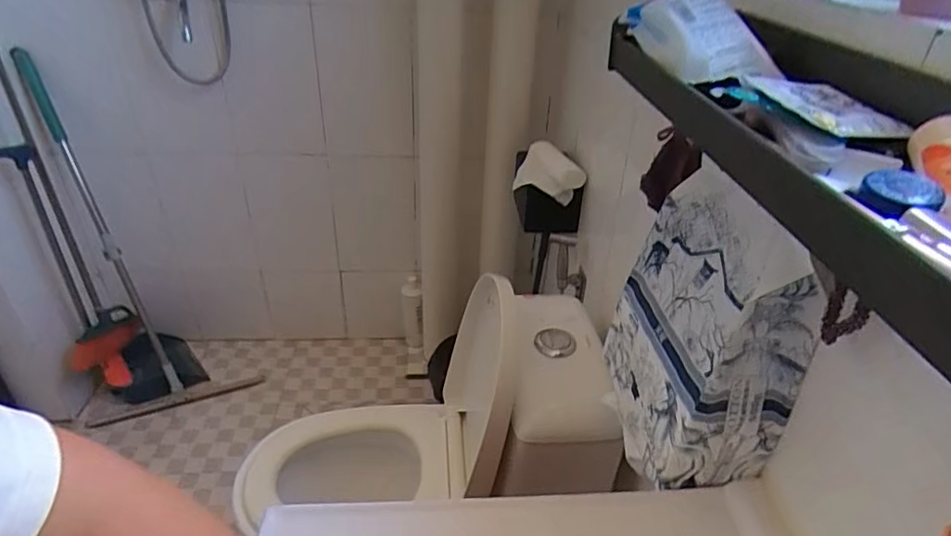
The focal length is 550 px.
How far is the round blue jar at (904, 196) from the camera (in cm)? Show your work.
Opposite edges: (853, 193), (944, 193)
True size ≈ 4.5 cm
Size in pixels = 944 - 853 = 91 px
Distance from the camera = focal length × true size / size in pixels = 550 × 4.5 / 91 = 27.2 cm
